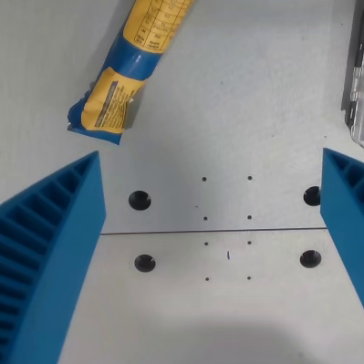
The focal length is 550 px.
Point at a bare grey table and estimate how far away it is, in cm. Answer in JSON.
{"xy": [268, 106], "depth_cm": 41.5}
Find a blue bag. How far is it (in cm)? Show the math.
Location: (145, 34)
Edge pixels: (125, 24), (167, 46)
Span in pixels = √((167 − 125)² + (46 − 24)²) = 47 px
Real span ≈ 3.0 cm
Depth = focal length × real span / span in pixels = 550 × 3.0 / 47 = 35.1 cm
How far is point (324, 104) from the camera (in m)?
0.41
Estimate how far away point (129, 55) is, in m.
0.36
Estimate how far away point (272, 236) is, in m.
0.47
